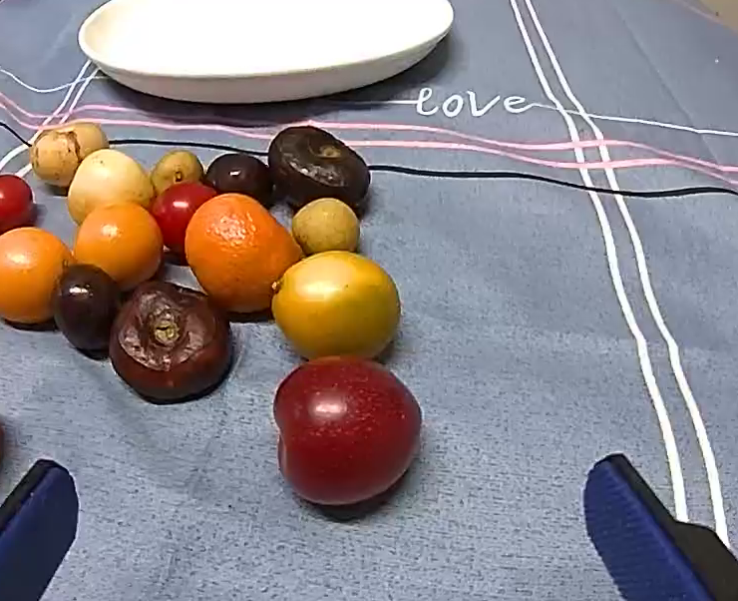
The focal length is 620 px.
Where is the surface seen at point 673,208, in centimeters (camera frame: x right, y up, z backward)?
(14.6, 4.3, -26.6)

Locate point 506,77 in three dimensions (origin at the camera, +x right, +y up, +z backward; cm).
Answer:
(8.8, 14.0, -36.3)

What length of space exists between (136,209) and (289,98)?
0.127m

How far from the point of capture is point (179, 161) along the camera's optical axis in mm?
257

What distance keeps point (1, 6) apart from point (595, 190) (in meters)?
0.604

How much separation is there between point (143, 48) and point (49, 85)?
2.83 inches

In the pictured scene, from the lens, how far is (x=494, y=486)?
6.86 inches

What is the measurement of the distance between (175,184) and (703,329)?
0.229 metres

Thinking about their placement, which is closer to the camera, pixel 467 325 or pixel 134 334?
pixel 134 334

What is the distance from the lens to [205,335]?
0.631 ft

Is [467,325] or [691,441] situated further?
[467,325]

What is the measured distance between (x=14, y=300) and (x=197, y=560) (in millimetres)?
120

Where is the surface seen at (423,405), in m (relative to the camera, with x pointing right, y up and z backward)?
(0.018, -0.034, -0.195)

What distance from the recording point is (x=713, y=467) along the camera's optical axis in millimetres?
171

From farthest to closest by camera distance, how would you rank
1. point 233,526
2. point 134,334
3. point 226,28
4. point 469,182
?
point 226,28 → point 469,182 → point 134,334 → point 233,526

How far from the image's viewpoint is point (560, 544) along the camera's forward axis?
0.160 meters

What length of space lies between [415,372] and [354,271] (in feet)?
0.134

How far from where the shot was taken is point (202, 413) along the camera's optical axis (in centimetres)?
18.9

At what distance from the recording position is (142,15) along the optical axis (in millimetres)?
412

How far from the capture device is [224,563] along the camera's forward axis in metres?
0.153

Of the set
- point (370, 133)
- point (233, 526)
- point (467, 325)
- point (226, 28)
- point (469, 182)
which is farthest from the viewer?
point (226, 28)

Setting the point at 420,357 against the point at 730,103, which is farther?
the point at 730,103

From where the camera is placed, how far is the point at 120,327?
19.1 cm
